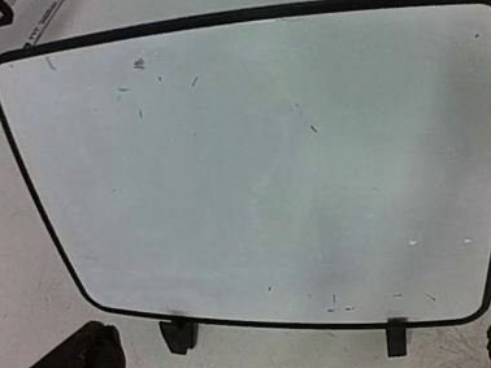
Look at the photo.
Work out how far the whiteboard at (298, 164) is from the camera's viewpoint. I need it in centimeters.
22.5 centimeters
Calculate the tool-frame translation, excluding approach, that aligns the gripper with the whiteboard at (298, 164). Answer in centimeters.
0.3 centimeters left and 3.0 centimeters down
